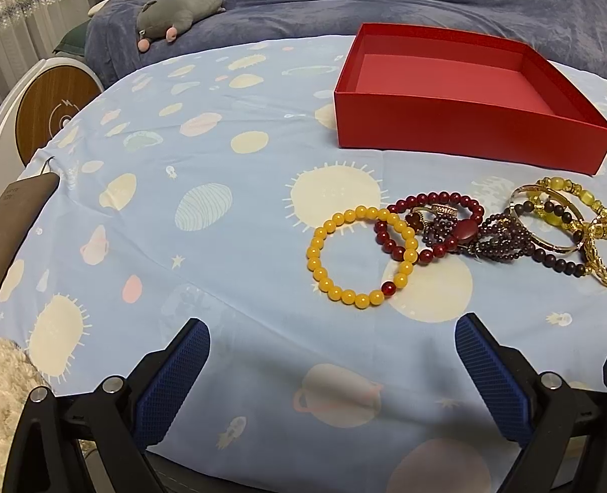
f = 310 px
Operator: Work out how far the surface at 345,126 is from the camera's viewpoint. Tell me briefly.
Robot: That's 21.9 cm.
Operator: Along the viewing direction, how far away is the surface at 475,288? Tell me briefly.
Robot: 14.8 cm, roughly.
Operator: the depth at the surface at 77,134? Tell me briefly.
Robot: Looks like 37.5 cm.
Operator: Camera distance of the surface at 455,151? Tell me briefly.
Robot: Close to 21.0 cm.
Operator: how far is the surface at 124,376 from the surface at 583,186 in real life
Tell me briefly.
Robot: Around 35.6 cm.
